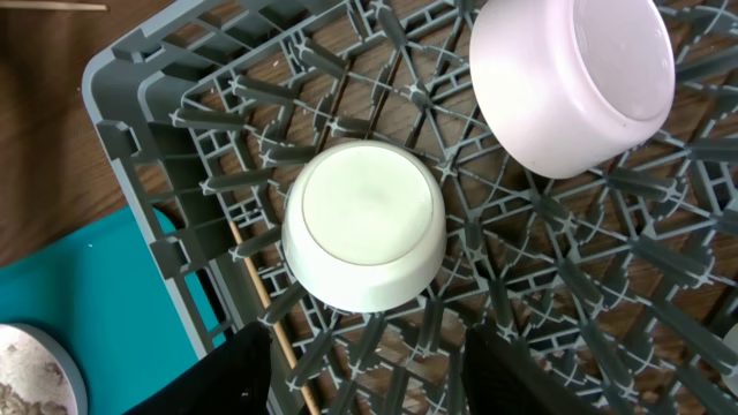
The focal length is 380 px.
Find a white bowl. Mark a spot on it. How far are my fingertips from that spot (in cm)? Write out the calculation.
Where the fingertips would meet: at (364, 343), depth ~ 9.5 cm
White bowl: at (364, 217), depth ~ 22.7 cm
Forward = object depth - fingertip depth = 22.7 - 9.5 = 13.2 cm
Right of the fingertips ~ 0.0 cm
Down from the fingertips ~ -2.8 cm
Distance = sqrt(forward**2 + right**2 + down**2) = sqrt(13.2**2 + 0.0**2 + (-2.8)**2) = 13.5 cm
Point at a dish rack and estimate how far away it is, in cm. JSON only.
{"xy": [216, 63], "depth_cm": 31.9}
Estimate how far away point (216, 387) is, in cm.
6.4
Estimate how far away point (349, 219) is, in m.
0.226
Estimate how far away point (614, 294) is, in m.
0.263
